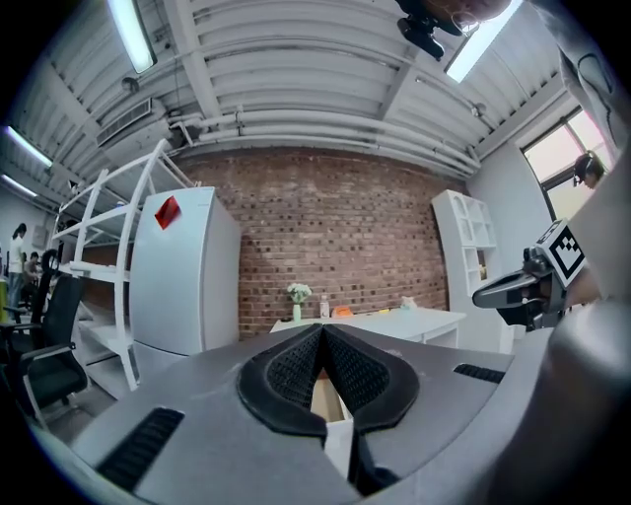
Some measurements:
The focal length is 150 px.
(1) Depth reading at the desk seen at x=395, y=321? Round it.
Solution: 3 feet
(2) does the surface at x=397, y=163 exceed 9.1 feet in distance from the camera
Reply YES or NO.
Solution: NO
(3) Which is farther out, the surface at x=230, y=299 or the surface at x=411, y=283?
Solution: The surface at x=411, y=283
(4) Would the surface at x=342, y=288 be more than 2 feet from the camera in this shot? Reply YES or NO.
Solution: YES
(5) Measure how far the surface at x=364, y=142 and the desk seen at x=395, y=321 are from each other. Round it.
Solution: 6 feet
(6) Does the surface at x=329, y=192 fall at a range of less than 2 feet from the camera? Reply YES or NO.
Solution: NO
